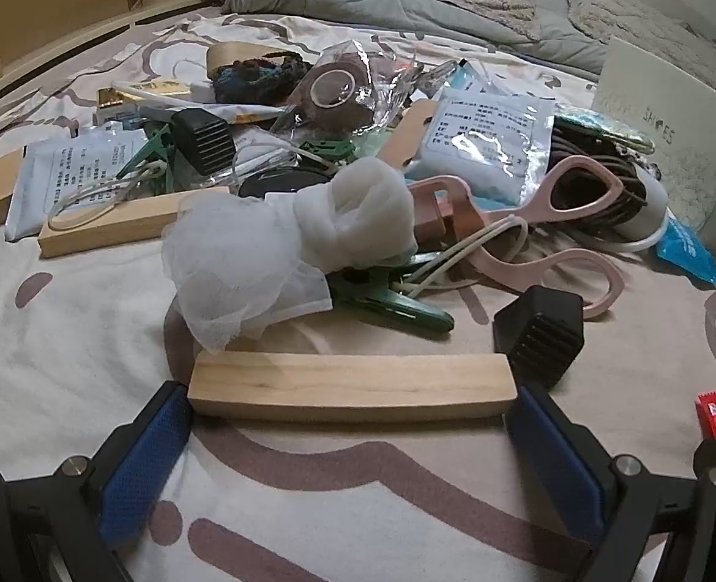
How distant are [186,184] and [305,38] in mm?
394

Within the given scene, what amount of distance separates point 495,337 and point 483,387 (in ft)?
0.10

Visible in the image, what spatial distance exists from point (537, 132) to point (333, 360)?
0.15 meters

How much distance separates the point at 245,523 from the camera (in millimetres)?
79

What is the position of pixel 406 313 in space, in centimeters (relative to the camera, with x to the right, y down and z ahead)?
(1.7, 0.8, 12.9)

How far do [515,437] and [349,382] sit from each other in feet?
0.17

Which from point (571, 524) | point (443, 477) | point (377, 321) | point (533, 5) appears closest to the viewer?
point (571, 524)

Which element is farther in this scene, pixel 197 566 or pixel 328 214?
pixel 328 214

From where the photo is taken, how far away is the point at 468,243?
135 millimetres

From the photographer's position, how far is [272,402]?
95mm

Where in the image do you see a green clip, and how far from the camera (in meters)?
[390, 300], 0.129 meters

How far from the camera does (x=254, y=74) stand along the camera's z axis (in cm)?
23.7

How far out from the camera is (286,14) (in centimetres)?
67.1

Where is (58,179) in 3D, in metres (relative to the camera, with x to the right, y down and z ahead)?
(-0.157, -0.057, 0.145)

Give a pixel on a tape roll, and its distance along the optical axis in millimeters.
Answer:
(335, 89), 204 millimeters

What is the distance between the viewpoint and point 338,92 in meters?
0.20

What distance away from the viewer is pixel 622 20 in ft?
1.91

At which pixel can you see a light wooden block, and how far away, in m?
(350, 387), 0.100 m

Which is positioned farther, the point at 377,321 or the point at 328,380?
the point at 377,321

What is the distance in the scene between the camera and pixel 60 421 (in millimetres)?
83

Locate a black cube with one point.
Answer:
(540, 328)
